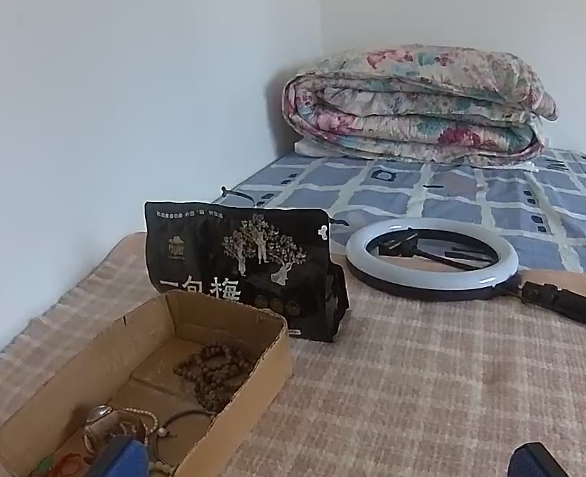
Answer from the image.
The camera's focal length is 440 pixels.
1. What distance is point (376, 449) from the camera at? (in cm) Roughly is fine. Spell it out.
thirty-two centimetres
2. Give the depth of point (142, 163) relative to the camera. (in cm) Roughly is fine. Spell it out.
seventy-seven centimetres
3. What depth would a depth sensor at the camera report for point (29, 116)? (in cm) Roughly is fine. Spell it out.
fifty-two centimetres
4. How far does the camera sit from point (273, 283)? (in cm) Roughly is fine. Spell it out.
forty-six centimetres
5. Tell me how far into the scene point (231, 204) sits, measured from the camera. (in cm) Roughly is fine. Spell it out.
ninety-six centimetres
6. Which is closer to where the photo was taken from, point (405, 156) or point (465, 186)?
point (465, 186)
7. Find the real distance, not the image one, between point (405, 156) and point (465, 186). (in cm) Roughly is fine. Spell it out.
twenty-five centimetres
